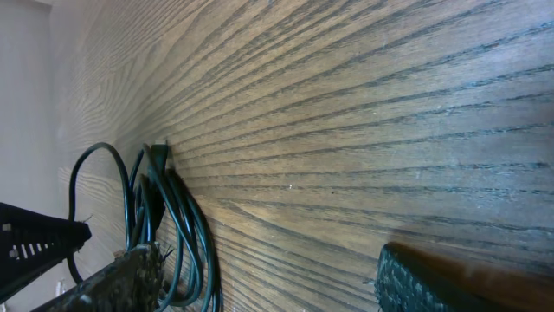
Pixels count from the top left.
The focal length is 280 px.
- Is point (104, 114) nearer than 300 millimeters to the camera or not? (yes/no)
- No.
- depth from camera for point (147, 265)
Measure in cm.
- 8.2 centimeters.
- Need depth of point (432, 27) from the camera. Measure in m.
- 0.083 meters.
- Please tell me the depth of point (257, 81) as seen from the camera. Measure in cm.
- 14.1 centimeters.
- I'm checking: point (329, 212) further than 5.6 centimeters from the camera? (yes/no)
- Yes.
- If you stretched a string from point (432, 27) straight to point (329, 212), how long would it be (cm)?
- 7.3 centimeters.
